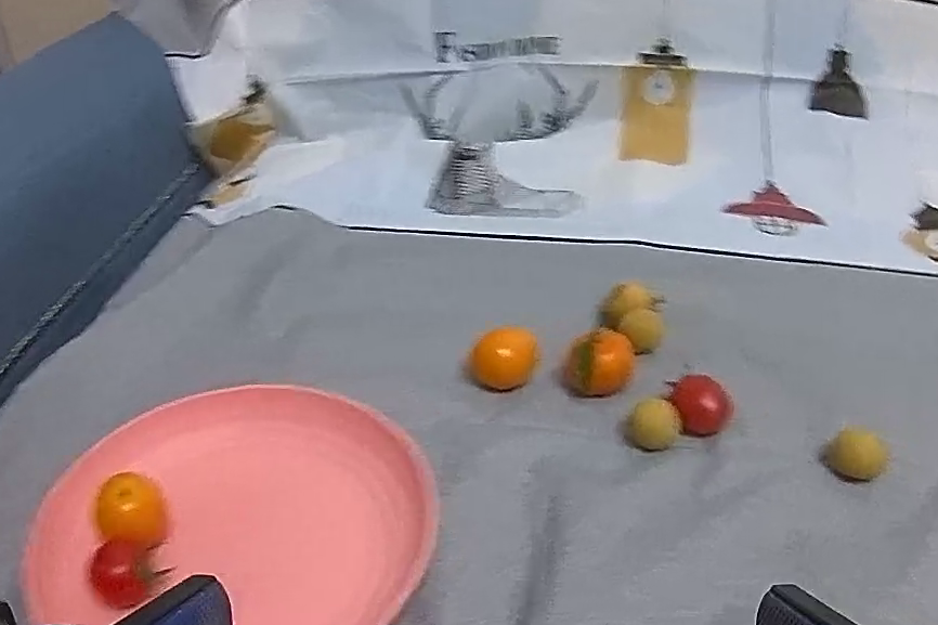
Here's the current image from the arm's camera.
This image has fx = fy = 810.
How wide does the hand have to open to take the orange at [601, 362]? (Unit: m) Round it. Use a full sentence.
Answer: The span of the orange at [601, 362] from edge to edge is 0.04 metres.
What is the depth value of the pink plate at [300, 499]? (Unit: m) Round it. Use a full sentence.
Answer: The pink plate at [300, 499] sits 0.39 metres from the camera.
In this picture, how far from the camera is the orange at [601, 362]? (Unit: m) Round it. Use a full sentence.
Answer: The orange at [601, 362] lies at roughly 0.45 metres from the camera.
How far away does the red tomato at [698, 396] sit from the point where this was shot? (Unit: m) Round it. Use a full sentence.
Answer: The distance between the lens and the red tomato at [698, 396] is 0.42 metres.
